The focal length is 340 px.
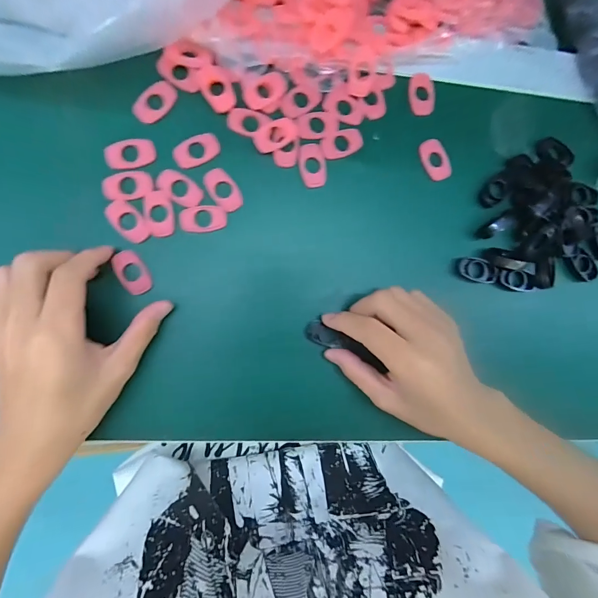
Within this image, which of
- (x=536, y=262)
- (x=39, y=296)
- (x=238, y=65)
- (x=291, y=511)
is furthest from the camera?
(x=291, y=511)

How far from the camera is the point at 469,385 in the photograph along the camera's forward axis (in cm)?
24.3

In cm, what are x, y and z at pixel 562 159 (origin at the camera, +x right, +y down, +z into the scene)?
(22.1, -11.7, 28.8)

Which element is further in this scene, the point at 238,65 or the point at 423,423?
the point at 238,65

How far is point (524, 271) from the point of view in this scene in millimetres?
286

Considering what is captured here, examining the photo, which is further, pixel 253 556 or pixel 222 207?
pixel 253 556

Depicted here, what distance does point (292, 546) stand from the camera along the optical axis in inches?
11.98

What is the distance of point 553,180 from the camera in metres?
0.286

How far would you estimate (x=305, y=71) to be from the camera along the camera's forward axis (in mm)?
259

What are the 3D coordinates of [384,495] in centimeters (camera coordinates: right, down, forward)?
(8.2, 18.7, 32.8)

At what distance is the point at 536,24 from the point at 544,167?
0.119 m

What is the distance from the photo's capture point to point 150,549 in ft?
0.875

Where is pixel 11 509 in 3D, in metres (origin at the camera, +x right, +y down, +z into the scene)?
(-0.175, 0.128, 0.209)

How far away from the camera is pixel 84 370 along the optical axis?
20.6cm

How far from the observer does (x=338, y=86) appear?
0.862 ft

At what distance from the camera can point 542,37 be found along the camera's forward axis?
0.958ft

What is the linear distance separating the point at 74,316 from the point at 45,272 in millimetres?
33

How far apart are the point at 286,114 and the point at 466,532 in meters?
0.353

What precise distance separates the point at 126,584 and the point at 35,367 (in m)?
0.174

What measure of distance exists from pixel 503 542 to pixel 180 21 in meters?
0.561

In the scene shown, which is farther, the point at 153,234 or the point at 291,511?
the point at 291,511

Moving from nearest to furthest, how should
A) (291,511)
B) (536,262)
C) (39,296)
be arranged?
(39,296)
(536,262)
(291,511)

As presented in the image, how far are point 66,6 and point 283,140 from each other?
14.7cm
